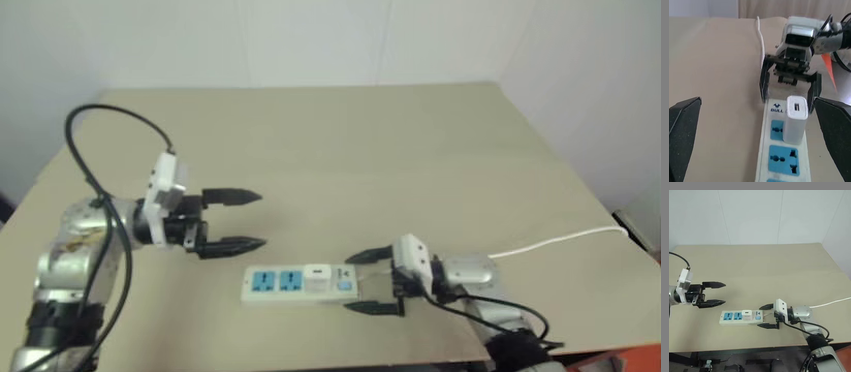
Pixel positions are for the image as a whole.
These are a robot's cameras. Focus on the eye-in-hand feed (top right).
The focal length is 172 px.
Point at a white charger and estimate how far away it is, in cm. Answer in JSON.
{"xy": [795, 124], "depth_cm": 19.3}
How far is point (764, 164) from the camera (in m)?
0.195
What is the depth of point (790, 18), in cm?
25.5
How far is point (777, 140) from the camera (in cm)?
21.7
